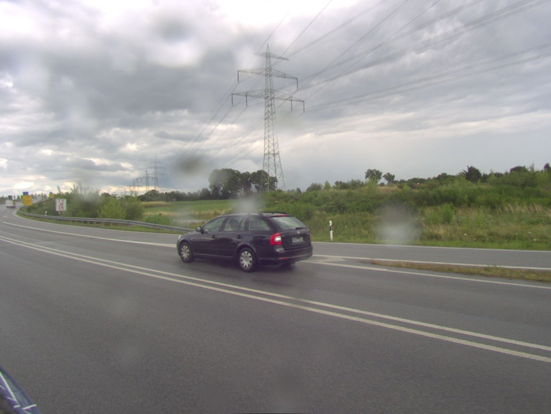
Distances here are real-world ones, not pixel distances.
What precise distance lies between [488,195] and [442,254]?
33.7 metres

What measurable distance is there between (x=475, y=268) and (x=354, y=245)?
372 centimetres

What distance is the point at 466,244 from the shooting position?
48.5 ft

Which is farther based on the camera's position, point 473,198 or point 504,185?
point 504,185

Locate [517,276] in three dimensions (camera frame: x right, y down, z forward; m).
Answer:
(5.26, 1.46, 7.49)

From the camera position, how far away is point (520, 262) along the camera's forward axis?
982 centimetres

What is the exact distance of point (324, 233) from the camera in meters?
7.15

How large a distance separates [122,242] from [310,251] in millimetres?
13689

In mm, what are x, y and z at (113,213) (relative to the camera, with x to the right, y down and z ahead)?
(-20082, 786, 42456)

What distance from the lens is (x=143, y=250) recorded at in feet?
45.3

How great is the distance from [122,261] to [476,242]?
13.6 metres

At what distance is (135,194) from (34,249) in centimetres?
3595

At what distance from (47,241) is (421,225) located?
2266 centimetres

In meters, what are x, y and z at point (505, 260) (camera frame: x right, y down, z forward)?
(6.98, 1.57, 10.47)

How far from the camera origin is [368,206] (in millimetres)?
43827

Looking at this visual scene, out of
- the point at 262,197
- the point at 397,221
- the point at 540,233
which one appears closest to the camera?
the point at 540,233

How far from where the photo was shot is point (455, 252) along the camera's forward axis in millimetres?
12632

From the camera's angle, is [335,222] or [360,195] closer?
[335,222]

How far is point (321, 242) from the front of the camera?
7009 mm

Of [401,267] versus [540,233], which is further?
[540,233]

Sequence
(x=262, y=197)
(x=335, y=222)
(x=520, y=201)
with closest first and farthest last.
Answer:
1. (x=335, y=222)
2. (x=520, y=201)
3. (x=262, y=197)

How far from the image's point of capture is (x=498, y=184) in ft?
161

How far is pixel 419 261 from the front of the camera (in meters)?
10.2
